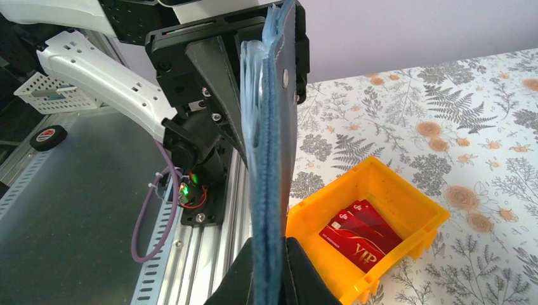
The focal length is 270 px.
If someone accidentally deleted half the image and the small orange bin at x=370, y=182 vanished, which half went, right or left?
right
In an upside-down mirrored copy of this picture, flipped only top to bottom, which half holds the red credit card at x=361, y=209: right or left?
right
